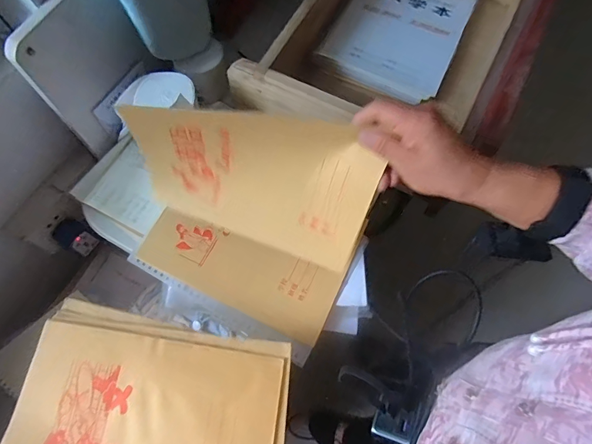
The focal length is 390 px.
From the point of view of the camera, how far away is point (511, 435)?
260 mm

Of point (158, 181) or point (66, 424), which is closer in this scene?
point (66, 424)

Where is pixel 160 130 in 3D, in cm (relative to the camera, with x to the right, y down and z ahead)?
(-13.6, -9.1, 38.0)

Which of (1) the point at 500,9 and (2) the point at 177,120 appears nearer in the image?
(2) the point at 177,120

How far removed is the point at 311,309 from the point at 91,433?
10.53 inches

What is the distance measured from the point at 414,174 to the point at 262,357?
240 mm

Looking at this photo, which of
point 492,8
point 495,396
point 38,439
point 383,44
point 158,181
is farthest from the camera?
point 492,8

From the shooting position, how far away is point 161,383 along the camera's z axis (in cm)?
38.2

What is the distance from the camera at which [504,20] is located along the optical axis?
27.97 inches

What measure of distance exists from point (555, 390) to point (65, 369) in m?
0.419

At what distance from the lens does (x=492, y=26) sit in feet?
2.327

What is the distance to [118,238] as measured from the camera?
54.5 centimetres

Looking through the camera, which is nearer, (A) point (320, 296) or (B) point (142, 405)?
(B) point (142, 405)

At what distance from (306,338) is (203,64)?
41.8 cm

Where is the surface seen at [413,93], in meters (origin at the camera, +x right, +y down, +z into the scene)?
(0.178, -0.197, 0.607)

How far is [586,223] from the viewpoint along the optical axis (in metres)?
0.332

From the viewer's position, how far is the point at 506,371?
0.329m

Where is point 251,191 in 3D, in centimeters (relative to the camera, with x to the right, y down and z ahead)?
(-5.2, -3.5, 44.4)

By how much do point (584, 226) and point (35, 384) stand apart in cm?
51.5

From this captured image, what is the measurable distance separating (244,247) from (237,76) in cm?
23.5

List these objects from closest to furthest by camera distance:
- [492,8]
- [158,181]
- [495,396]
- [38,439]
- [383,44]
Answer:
[495,396] → [38,439] → [158,181] → [383,44] → [492,8]

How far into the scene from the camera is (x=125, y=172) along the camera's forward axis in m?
0.562

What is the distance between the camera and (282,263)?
50.8 cm
